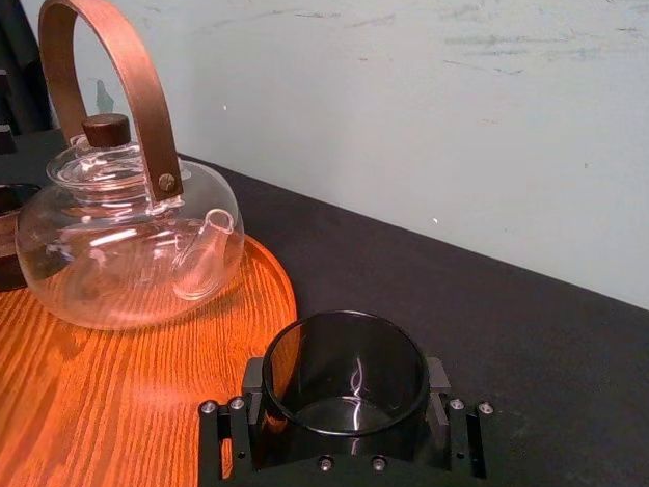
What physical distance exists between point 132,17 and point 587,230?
61.3 cm

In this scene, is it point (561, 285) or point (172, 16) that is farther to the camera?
point (172, 16)

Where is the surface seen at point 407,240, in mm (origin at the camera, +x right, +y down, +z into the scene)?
(75, -3, 371)

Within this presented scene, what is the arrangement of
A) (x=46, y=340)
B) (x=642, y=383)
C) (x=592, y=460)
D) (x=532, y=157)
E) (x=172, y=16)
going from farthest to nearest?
(x=172, y=16)
(x=532, y=157)
(x=46, y=340)
(x=642, y=383)
(x=592, y=460)

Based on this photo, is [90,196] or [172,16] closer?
[90,196]

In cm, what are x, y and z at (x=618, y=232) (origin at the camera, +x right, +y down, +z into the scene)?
(20.5, -0.8, 28.0)

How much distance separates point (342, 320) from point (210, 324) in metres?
0.12

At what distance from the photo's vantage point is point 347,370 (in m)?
0.20

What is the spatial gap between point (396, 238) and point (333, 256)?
66 millimetres

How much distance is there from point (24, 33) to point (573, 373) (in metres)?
1.05

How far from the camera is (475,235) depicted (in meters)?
0.35

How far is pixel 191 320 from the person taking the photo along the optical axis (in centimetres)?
27.3

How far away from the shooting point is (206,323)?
0.27 meters

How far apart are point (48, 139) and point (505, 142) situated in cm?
71.8

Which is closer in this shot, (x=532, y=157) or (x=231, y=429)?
(x=231, y=429)

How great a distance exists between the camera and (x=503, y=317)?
27.5 cm

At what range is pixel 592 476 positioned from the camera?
179mm

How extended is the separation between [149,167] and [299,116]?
24.2cm

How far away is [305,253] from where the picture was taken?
35.4cm

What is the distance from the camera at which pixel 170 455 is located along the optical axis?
189mm

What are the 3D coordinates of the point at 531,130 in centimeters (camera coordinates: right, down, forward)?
(15.0, -8.2, 29.4)

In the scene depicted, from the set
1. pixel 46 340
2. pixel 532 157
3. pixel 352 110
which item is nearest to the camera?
pixel 46 340

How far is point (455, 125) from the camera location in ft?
1.08
